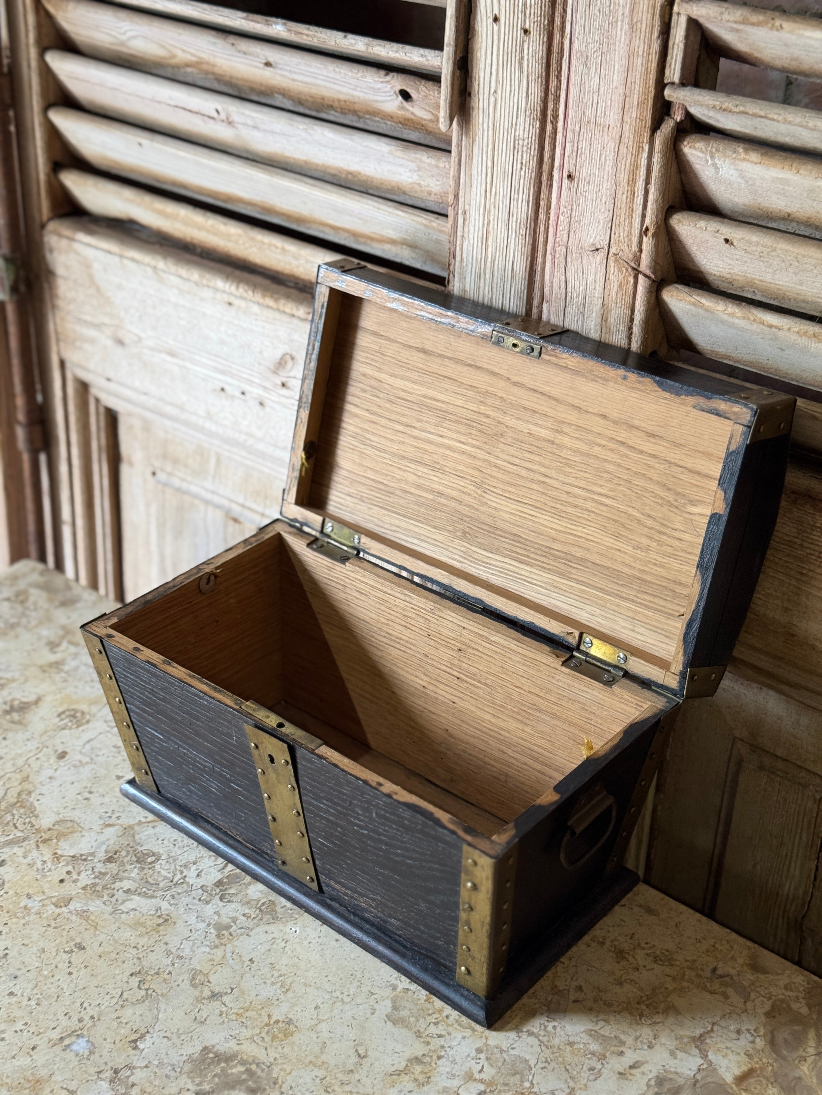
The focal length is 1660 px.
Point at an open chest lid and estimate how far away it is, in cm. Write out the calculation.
Position in the image: (537, 474)
Edge pixels: (305, 369), (756, 575)
Size in pixels = √((756 - 305)² + (575 - 369)²) = 496 px
Actual size ≈ 25.6 cm
Distance from the camera = focal length × actual size / size in pixels = 1660 × 25.6 / 496 = 85.7 cm
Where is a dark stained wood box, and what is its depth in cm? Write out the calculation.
Position in the image: (456, 629)
Edge pixels: (292, 897), (620, 355)
Size in pixels = √((620 - 292)² + (897 - 355)²) = 634 px
Actual size ≈ 32.7 cm
Distance from the camera = focal length × actual size / size in pixels = 1660 × 32.7 / 634 = 85.6 cm
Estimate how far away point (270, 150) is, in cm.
96.7
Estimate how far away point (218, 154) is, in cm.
99.9
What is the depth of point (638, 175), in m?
0.809
